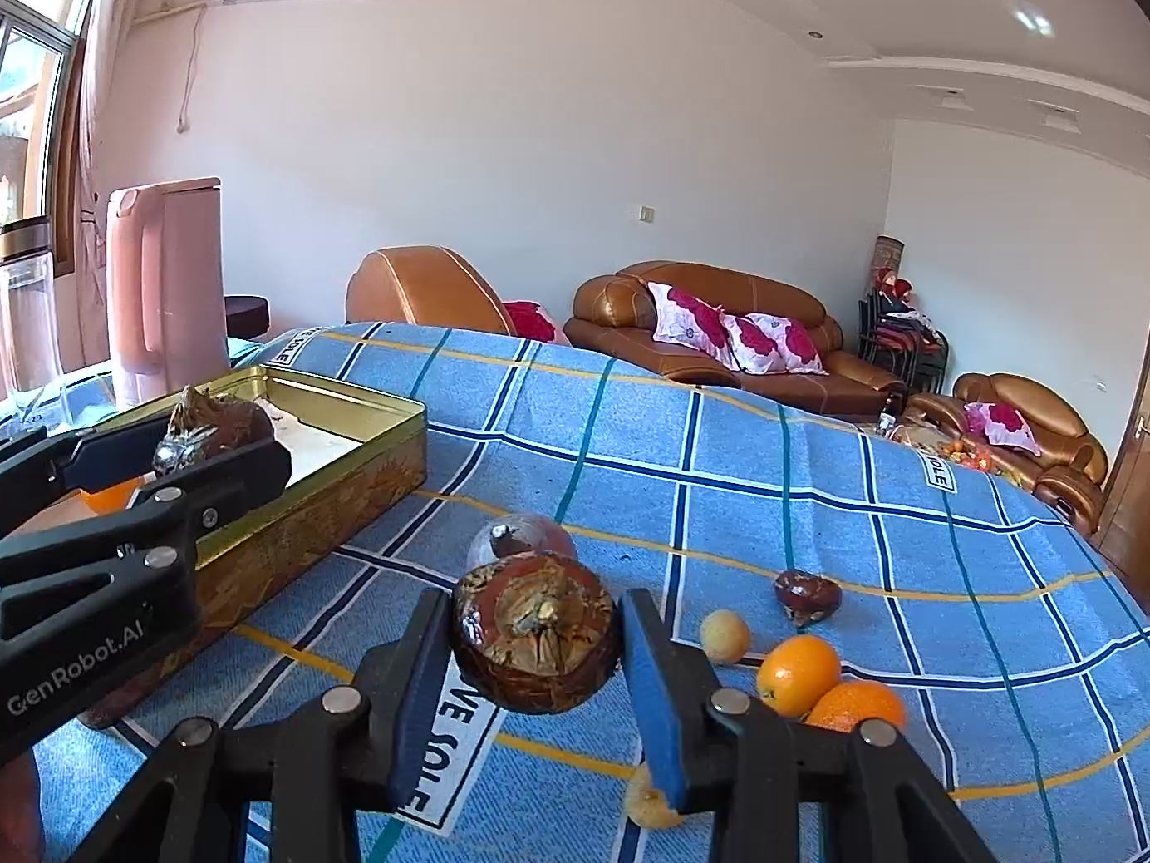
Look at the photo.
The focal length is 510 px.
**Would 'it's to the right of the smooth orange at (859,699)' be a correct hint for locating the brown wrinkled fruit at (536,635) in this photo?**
No.

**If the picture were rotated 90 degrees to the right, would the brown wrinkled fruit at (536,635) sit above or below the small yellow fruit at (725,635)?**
Above.

